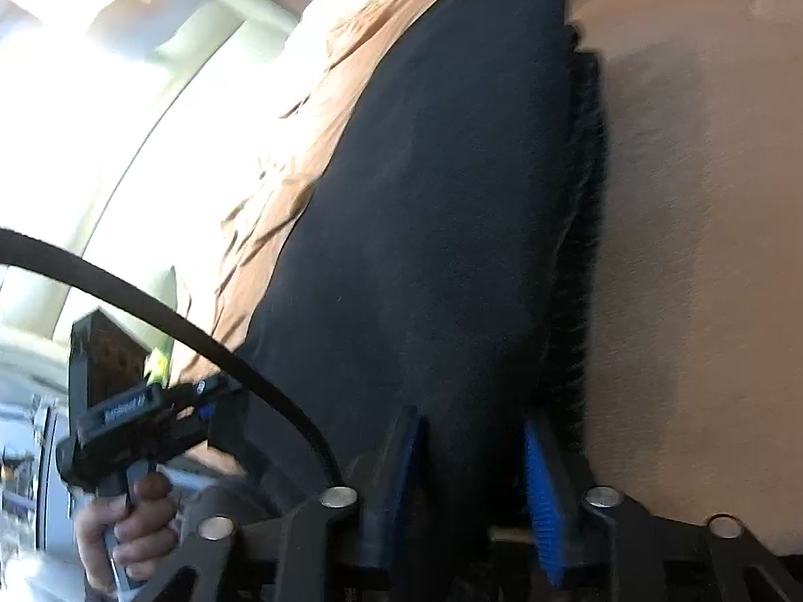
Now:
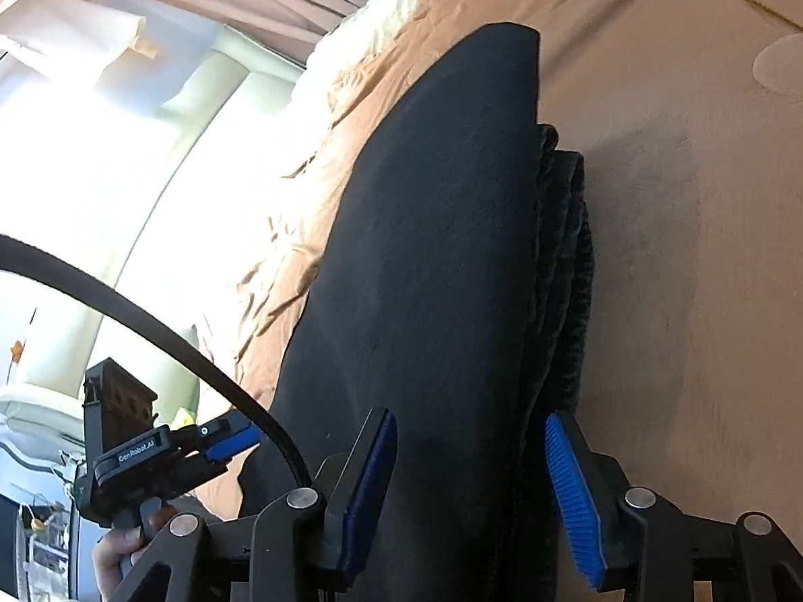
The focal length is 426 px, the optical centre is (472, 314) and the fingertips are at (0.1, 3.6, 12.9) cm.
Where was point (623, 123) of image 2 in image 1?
[635, 44]
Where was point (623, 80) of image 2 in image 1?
[636, 13]
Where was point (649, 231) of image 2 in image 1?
[659, 121]
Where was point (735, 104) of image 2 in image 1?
[738, 32]
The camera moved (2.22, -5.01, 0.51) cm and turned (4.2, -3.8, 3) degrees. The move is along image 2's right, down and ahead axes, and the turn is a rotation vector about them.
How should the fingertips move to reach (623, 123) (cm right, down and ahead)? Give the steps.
Same point in image 1: (635, 44)
Lens distortion: too large to triangulate
Estimated depth ≈ 20.4 cm
Right of the camera ≈ 8.2 cm
Down from the camera ≈ -10.4 cm
Offset = (right, down, depth) - fingertips = (8.2, -10.4, 20.4) - (0.1, 3.6, 12.9) = (8.1, -14.0, 7.5) cm
Is that point where the fingertips would close? no
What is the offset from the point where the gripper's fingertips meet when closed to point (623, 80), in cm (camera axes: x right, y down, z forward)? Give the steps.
Same point in image 1: (636, 13)
Lens distortion: too large to triangulate
Estimated depth ≈ 22.1 cm
Right of the camera ≈ 9.3 cm
Down from the camera ≈ -14.4 cm
Offset = (right, down, depth) - fingertips = (9.3, -14.4, 22.1) - (0.1, 3.6, 12.9) = (9.2, -18.0, 9.2) cm
Is that point where the fingertips would close? no
